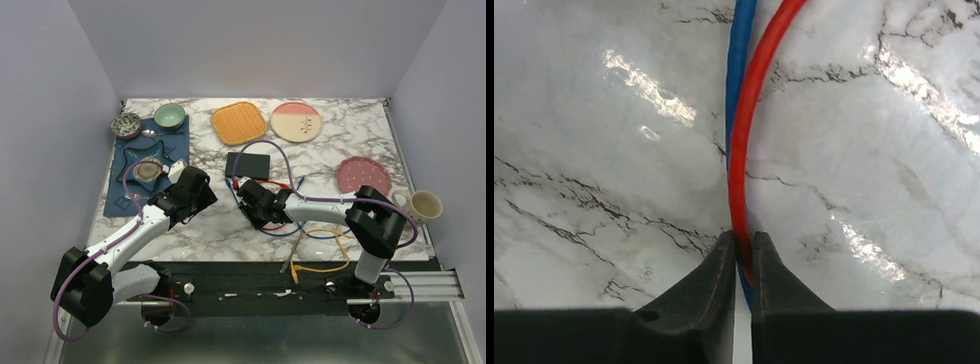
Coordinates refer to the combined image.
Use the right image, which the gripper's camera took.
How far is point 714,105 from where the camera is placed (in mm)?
135

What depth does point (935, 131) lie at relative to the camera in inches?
5.09

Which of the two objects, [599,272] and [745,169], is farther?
[599,272]

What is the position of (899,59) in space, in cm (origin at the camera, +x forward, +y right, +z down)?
(12.3, 5.2, -3.9)

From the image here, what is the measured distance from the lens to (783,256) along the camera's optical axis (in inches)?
6.00

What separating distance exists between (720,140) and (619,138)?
0.120 ft

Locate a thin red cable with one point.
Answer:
(770, 37)

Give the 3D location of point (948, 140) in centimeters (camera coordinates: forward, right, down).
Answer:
(13.0, 7.3, -1.4)

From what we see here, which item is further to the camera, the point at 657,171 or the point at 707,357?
the point at 657,171

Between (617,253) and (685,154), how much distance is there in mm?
52

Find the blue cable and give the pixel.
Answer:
(744,39)

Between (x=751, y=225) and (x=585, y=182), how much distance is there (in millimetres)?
64

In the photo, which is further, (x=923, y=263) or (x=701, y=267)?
(x=923, y=263)

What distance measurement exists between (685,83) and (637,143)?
28 mm

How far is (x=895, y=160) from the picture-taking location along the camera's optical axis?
0.441ft

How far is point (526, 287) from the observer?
0.17 meters

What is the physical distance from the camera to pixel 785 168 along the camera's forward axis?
140mm

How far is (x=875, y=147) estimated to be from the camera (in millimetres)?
134

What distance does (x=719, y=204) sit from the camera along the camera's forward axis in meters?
0.15
